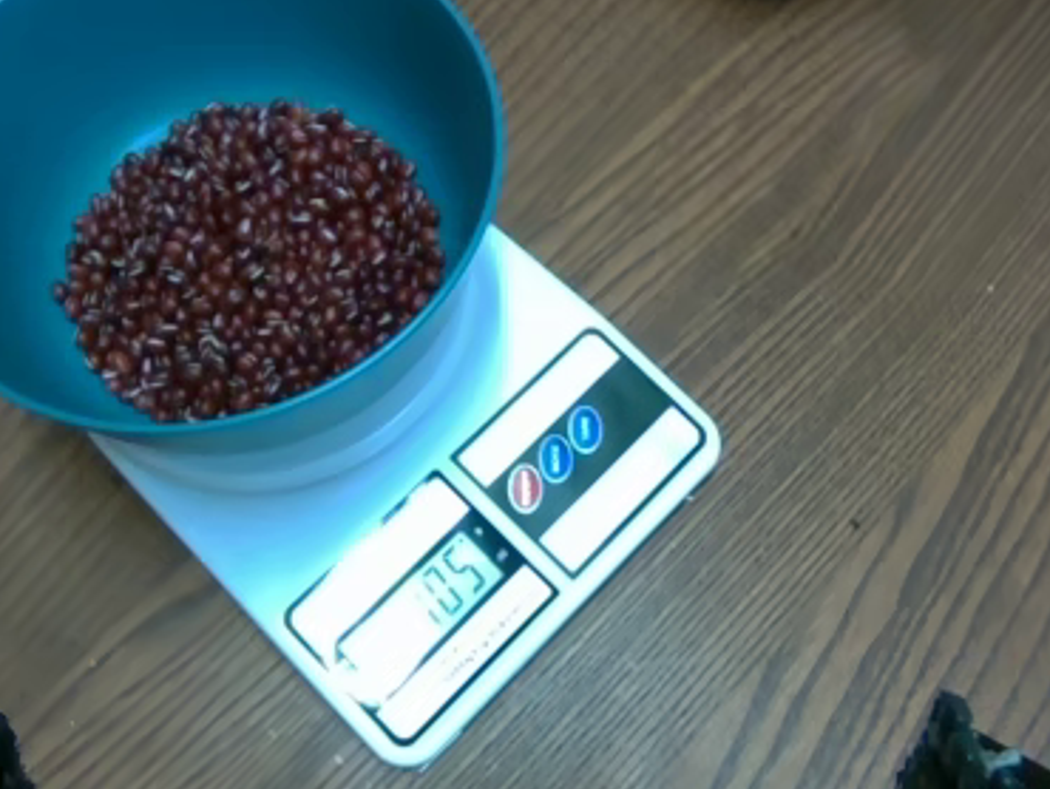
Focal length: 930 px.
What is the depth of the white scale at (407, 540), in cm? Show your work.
Real span ≈ 15.0 cm
Opposite edges: (248, 615), (569, 294)
Span in pixels = √((569 − 248)² + (615 − 294)²) = 454 px
Distance = focal length × real span / span in pixels = 930 × 15.0 / 454 = 30.7 cm
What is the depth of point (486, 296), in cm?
31.7
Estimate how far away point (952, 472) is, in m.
0.32
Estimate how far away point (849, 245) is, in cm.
34.8
